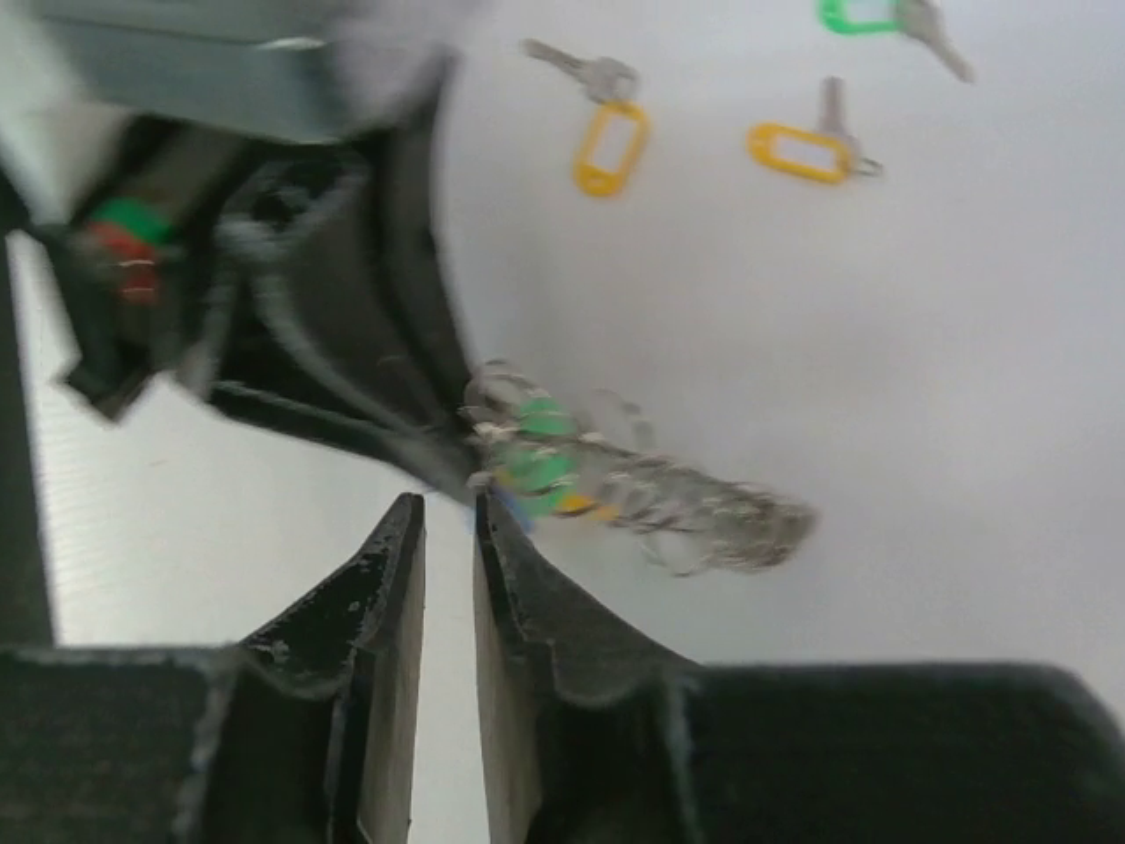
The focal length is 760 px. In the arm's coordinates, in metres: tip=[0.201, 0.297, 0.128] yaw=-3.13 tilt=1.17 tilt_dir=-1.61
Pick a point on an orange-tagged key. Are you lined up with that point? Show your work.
Orange-tagged key: at (617, 127)
Where the gripper would land if lowered vertically: (410, 566)
Gap right in the picture ≈ 0.088 m
Gap up in the picture ≈ 0.192 m
Picture right, in the arm's axes = (cos(yaw), sin(yaw)) = (cos(-3.13), sin(-3.13)) = (-1.000, -0.012)
Picture up, in the arm's axes = (-sin(yaw), cos(yaw)) = (0.012, -1.000)
Move = gap right · picture right + gap up · picture up = 0.088 · (-1.000, -0.012) + 0.192 · (0.012, -1.000) = (-0.086, -0.193) m
Target = tip + move = (0.201, 0.297) + (-0.086, -0.193) = (0.115, 0.104) m
Length of the move = √((-0.086)² + (-0.193)²) = 0.211 m
Lined up (within 0.02 m)? 0.211 ≥ 0.02, so no
